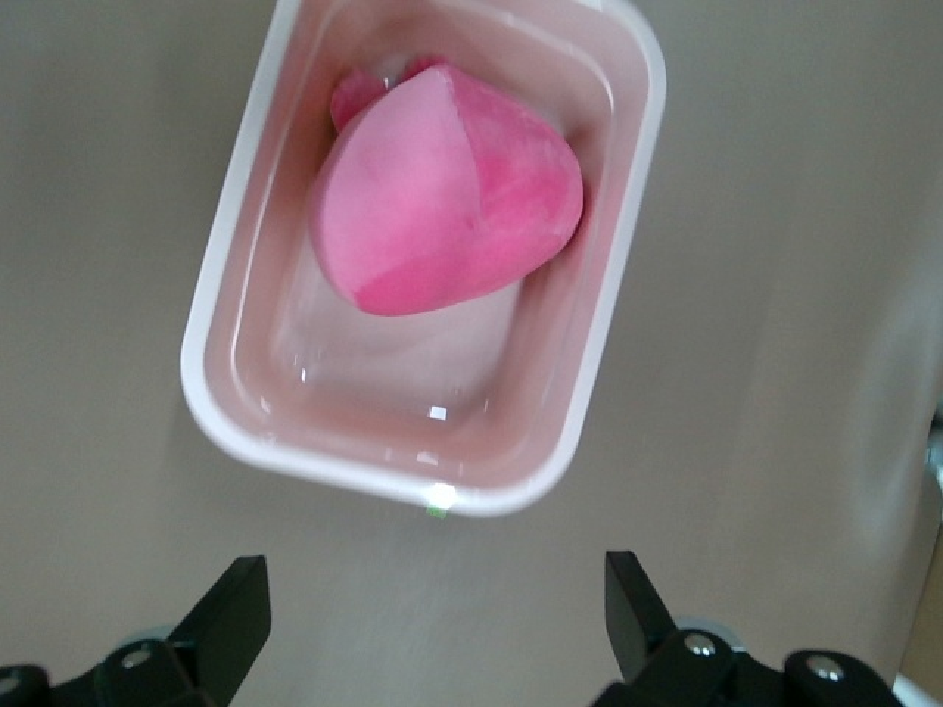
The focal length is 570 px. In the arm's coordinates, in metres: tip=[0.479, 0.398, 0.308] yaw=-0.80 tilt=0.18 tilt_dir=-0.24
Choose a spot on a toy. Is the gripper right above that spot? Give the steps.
Toy: pixel (442, 199)
Spot straight below the gripper: (401, 425)
Gap right in the image ≈ 0.023 m
Gap up in the image ≈ 0.150 m
Image right, in the arm's axes = (cos(yaw), sin(yaw)) = (cos(-0.80), sin(-0.80)) = (0.697, -0.717)
Image up, in the arm's axes = (-sin(yaw), cos(yaw)) = (0.717, 0.697)
Move = gap right × image right + gap up × image up = 0.023 × (0.697, -0.717) + 0.150 × (0.717, 0.697) = (0.124, 0.088) m
New position = tip + move = (0.479, 0.398) + (0.124, 0.088) = (0.603, 0.486) m
Distance to move = √(0.124² + 0.088²) = 0.152 m
Lined up (within 0.02 m)? 0.152 ≥ 0.02, so no
